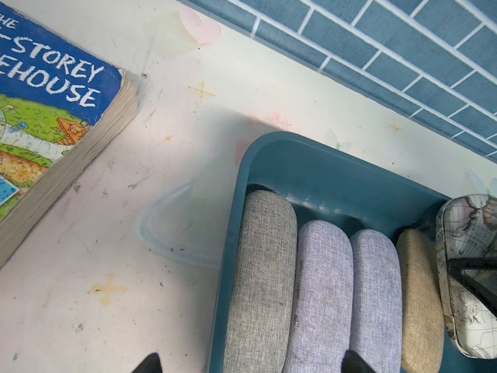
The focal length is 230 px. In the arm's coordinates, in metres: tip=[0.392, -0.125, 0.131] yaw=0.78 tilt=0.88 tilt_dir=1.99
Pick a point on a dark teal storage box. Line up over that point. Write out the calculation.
Dark teal storage box: at (339, 190)
Spot straight below the gripper: (220, 340)
Offset right in the picture ≈ 0.140 m
Offset up in the picture ≈ 0.130 m
Picture right, in the arm's axes = (cos(yaw), sin(yaw)) = (cos(0.78), sin(0.78)) = (0.711, 0.703)
Picture up, in the arm's axes = (-sin(yaw), cos(yaw)) = (-0.703, 0.711)
Move = offset right · picture right + offset up · picture up = 0.140 · (0.711, 0.703) + 0.130 · (-0.703, 0.711) = (0.008, 0.191) m
Target = tip + move = (0.392, -0.125) + (0.008, 0.191) = (0.400, 0.066) m
Length of the move = √(0.008² + 0.191²) = 0.191 m
Already lined up (within 0.02 m)? 0.191 ≥ 0.02, so no
